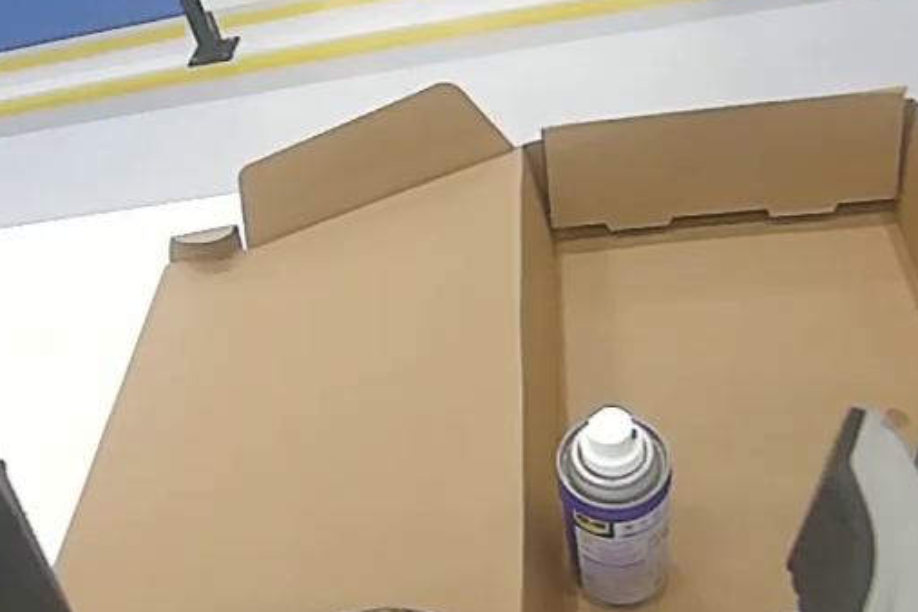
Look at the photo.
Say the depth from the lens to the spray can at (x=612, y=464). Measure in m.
0.321 m
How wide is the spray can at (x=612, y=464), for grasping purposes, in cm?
4.0 cm
